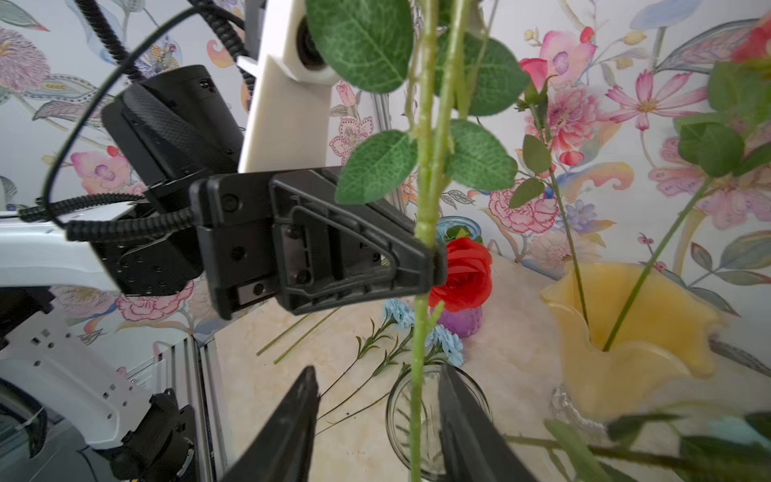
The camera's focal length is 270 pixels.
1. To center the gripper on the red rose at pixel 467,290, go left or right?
With respect to the fingers, the red rose at pixel 467,290 is located on the right.
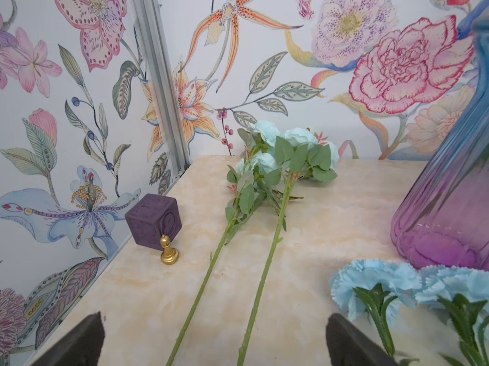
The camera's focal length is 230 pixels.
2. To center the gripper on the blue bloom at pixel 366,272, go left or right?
With respect to the fingers, the blue bloom at pixel 366,272 is located on the right.
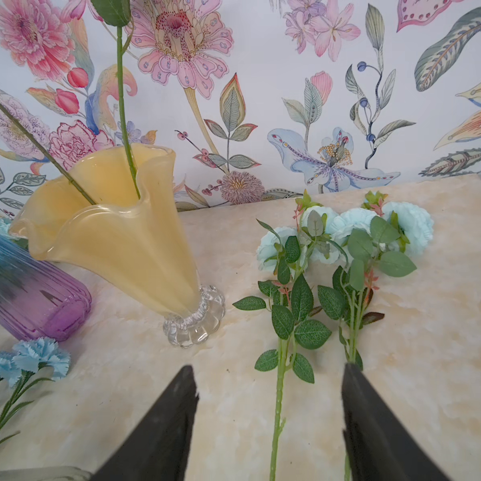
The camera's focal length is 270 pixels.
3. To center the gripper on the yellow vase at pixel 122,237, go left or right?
With respect to the fingers, the yellow vase at pixel 122,237 is located on the left.
